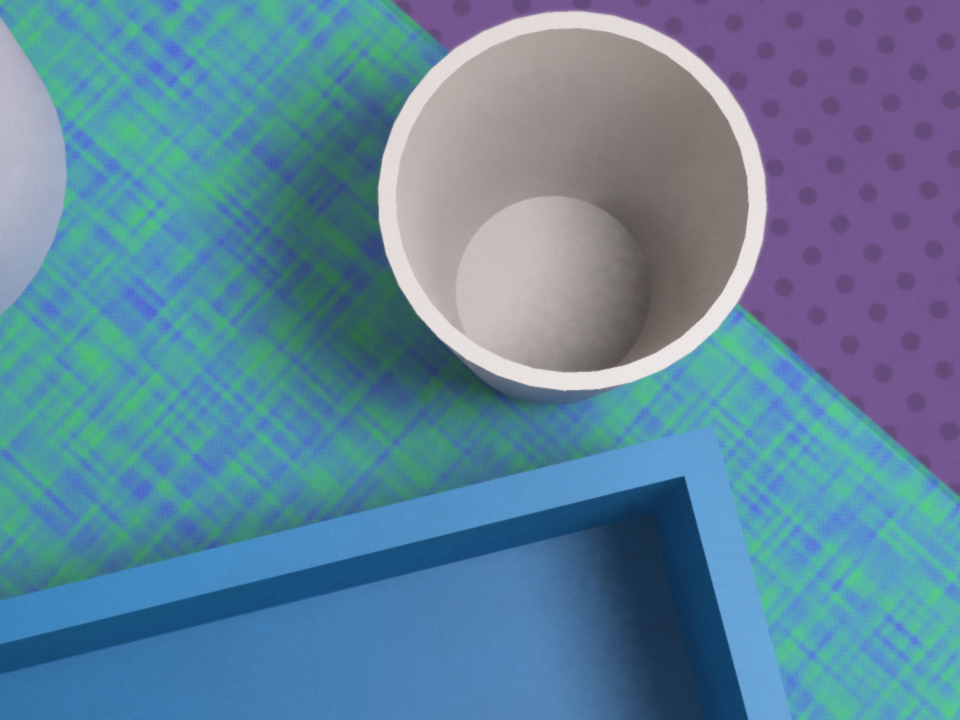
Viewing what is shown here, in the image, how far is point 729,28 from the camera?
126.7 cm

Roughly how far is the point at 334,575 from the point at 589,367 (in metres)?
0.079

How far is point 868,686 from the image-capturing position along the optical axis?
1.508 feet

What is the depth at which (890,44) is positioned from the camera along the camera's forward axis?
126.6 cm

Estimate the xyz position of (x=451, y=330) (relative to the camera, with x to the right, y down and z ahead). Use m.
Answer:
(-0.005, -0.005, 0.382)

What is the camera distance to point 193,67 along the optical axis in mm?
479

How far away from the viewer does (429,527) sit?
38.9 centimetres

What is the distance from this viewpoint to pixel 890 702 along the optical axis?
459 mm

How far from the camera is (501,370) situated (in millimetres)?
381

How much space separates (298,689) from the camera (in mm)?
456

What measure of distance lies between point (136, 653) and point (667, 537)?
11.0 centimetres

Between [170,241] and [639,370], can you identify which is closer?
[639,370]

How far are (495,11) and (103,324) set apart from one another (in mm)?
823

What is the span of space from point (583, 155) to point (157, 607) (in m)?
0.126

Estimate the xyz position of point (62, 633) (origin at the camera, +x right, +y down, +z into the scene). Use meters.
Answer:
(-0.073, 0.048, 0.395)

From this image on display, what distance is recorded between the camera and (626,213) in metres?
0.463

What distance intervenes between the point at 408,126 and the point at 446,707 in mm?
129

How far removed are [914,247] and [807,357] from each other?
0.086 m

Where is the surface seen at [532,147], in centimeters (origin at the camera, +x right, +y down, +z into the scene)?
(1.0, -4.2, 44.3)

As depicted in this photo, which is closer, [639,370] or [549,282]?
[639,370]
